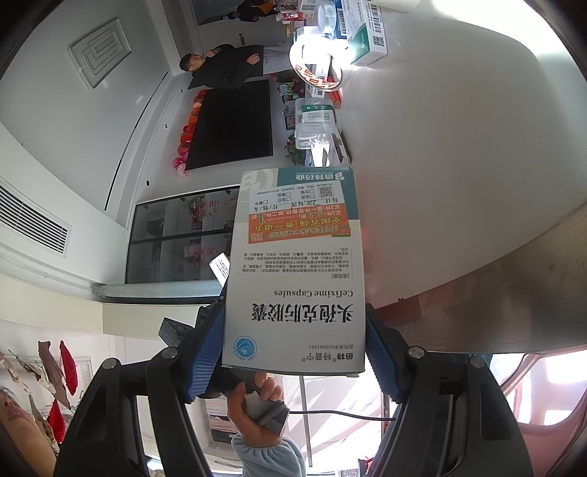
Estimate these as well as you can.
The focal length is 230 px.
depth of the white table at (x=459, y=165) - 9.6 cm
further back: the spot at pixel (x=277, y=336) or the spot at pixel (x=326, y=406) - the spot at pixel (x=326, y=406)
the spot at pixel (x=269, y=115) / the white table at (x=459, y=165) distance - 300.5 cm
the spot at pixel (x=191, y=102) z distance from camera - 283.2 cm
